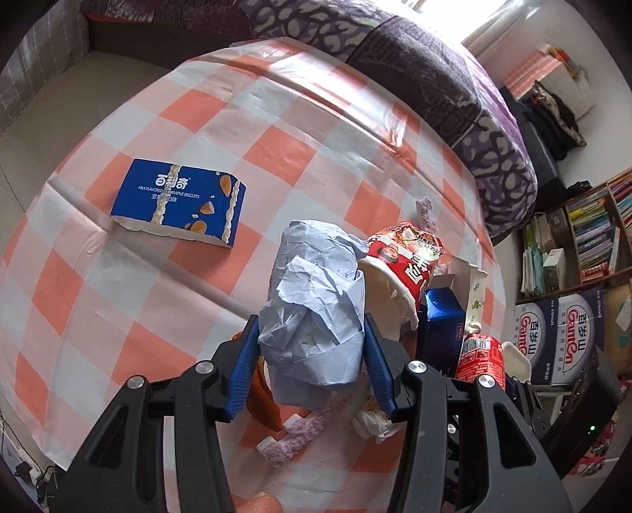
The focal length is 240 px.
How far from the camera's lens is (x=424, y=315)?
0.533ft

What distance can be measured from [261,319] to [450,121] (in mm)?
479

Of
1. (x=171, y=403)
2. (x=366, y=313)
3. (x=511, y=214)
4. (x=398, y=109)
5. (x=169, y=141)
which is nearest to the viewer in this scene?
(x=171, y=403)

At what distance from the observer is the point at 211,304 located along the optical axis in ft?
0.548

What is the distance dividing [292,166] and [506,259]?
1.103 metres

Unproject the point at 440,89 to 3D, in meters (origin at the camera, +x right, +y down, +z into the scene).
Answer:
(0.238, -0.318, 0.318)

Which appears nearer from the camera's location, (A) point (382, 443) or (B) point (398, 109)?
(A) point (382, 443)

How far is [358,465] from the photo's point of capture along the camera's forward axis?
0.559 feet

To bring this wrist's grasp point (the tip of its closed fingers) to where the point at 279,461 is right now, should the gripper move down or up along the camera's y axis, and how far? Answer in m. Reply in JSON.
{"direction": "down", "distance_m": 0.118}

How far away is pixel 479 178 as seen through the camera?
40.0 cm

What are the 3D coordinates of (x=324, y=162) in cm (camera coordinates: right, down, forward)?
(1.3, -10.1, 23.4)

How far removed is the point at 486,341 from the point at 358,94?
1.130ft

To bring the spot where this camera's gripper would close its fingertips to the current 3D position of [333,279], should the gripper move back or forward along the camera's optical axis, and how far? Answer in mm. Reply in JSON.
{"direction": "back", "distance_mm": 31}

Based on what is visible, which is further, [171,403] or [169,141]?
[169,141]

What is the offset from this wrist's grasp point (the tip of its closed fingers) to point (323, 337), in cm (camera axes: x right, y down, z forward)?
(0.5, -0.5, -3.9)

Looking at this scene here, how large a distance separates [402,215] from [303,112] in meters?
0.162

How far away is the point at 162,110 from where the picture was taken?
0.602ft

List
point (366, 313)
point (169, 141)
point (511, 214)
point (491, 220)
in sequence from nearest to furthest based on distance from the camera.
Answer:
point (366, 313) → point (169, 141) → point (511, 214) → point (491, 220)

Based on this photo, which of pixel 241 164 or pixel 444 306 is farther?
pixel 241 164

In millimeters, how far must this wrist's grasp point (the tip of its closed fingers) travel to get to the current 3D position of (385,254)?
75

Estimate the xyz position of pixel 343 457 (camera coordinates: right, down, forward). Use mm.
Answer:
(30, 181, 169)

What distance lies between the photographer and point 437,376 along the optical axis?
68mm

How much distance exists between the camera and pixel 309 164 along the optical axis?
8.94 inches

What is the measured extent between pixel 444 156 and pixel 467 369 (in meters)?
0.342

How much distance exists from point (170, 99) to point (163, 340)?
24.3cm

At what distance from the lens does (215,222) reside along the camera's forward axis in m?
0.164

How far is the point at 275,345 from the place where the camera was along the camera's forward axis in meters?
0.092
